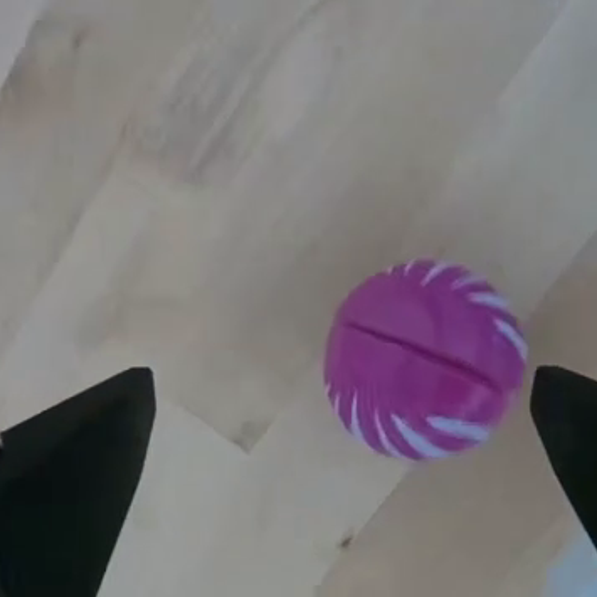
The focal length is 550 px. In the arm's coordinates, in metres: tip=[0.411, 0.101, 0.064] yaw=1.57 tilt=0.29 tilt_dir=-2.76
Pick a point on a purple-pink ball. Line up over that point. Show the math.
Purple-pink ball: at (424, 359)
Where the gripper would land: (351, 369)
Offset right in the picture ≈ 0.018 m
Offset up in the picture ≈ 0.004 m
Picture right, in the arm's axes = (cos(yaw), sin(yaw)) = (cos(1.57), sin(1.57)) = (0.001, 1.000)
Picture up, in the arm's axes = (-sin(yaw), cos(yaw)) = (-1.000, 0.001)
Move = offset right · picture right + offset up · picture up = 0.018 · (0.001, 1.000) + 0.004 · (-1.000, 0.001) = (-0.004, 0.018) m
New position = tip + move = (0.411, 0.101) + (-0.004, 0.018) = (0.407, 0.119) m
Length of the move = √((-0.004)² + 0.018²) = 0.018 m
Lined up before moving (within 0.02 m)? 0.018 < 0.02, so yes
